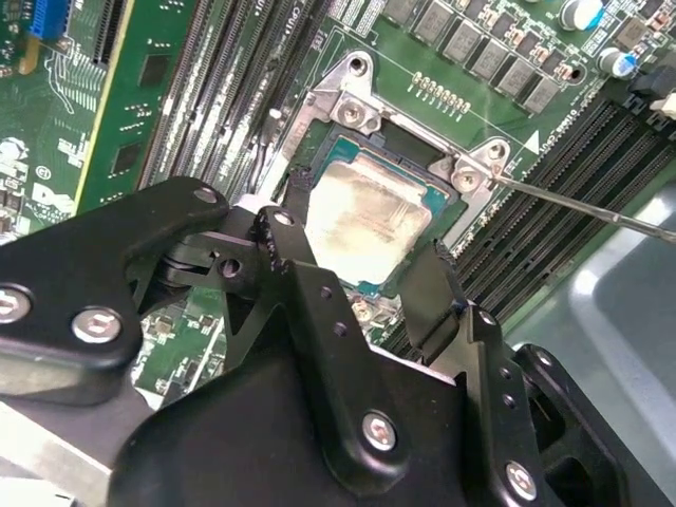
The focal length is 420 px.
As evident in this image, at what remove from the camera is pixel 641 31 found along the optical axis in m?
0.12

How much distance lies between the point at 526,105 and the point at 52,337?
136 millimetres

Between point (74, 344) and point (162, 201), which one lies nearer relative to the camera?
point (74, 344)

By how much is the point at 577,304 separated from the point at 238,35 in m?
0.16

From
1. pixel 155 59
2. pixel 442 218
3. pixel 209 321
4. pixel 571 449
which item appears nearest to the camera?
pixel 571 449

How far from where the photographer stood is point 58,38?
12.8 centimetres

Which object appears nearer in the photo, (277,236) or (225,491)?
(225,491)

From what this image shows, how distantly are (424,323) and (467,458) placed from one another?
0.194ft

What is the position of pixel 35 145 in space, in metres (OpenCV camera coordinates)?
(-0.106, -0.038, 0.147)

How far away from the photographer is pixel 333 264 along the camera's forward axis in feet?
0.53

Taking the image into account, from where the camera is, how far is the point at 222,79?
132mm

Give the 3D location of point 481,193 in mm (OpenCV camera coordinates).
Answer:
(53, -21, 152)

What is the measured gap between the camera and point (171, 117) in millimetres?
138

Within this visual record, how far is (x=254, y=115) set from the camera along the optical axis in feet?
0.46

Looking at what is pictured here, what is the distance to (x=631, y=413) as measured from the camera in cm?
13.2

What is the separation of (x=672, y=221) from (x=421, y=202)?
0.09 m

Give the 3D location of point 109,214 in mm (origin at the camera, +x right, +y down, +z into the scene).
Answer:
(-44, -7, 81)

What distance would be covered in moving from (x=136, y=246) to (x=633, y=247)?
0.17m

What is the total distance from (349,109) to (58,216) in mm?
120

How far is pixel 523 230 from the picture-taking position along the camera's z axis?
0.520 feet

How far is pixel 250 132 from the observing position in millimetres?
142

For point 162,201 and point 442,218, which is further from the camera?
point 442,218

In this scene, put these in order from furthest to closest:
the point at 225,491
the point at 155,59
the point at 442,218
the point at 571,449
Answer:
the point at 442,218
the point at 155,59
the point at 571,449
the point at 225,491
